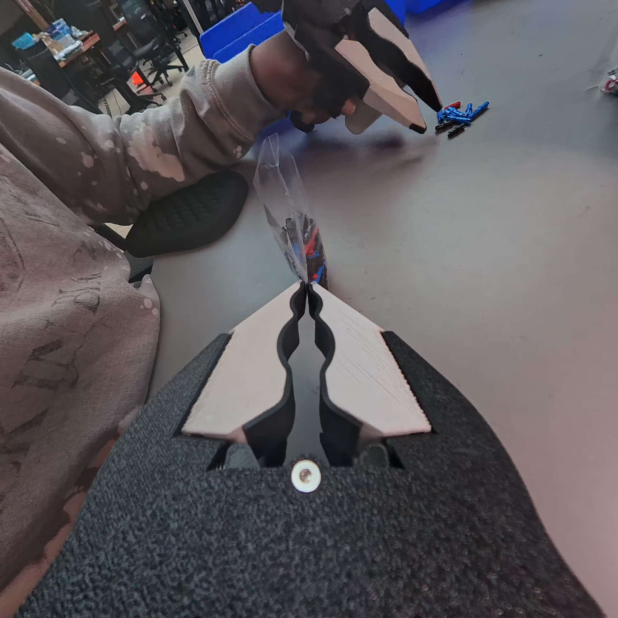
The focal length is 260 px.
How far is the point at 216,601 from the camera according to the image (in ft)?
0.124

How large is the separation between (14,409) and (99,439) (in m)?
0.051

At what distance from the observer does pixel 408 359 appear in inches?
3.38

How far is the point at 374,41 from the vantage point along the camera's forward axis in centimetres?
23.4

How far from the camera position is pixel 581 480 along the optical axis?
112 mm

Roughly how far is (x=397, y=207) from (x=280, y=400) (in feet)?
0.715

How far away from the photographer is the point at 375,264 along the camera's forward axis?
0.210 m

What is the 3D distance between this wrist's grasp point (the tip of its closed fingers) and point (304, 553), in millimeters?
123

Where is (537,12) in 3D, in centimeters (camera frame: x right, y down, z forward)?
(27.3, -35.4, 31.0)

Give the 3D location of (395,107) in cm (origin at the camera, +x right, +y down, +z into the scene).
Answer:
(7.8, -18.0, 23.2)

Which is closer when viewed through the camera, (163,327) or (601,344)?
(601,344)

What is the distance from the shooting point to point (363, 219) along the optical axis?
241 millimetres

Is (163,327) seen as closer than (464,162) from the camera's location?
No

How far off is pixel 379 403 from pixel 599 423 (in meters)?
0.127

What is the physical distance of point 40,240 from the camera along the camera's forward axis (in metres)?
0.216

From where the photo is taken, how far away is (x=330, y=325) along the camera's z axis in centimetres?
10.2

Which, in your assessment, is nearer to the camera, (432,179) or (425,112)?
(432,179)

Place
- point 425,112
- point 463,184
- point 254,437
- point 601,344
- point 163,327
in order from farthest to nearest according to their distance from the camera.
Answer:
point 425,112
point 163,327
point 463,184
point 601,344
point 254,437

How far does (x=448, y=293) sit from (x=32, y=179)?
1.208 feet

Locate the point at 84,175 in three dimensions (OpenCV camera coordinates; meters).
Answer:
(-0.264, -0.157, 0.305)

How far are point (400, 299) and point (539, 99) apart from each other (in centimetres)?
24.1

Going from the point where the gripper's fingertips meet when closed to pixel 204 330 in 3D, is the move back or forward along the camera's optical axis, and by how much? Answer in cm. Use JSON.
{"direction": "forward", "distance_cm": 8.8}

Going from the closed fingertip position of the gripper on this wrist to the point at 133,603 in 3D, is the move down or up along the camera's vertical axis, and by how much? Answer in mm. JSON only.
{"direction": "down", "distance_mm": 57}

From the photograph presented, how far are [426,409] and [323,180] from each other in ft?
0.930

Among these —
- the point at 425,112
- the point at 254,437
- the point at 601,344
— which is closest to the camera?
the point at 254,437

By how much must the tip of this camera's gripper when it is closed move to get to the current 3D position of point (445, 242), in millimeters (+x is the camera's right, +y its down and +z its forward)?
(104, -36, 45)

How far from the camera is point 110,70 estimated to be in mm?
3189
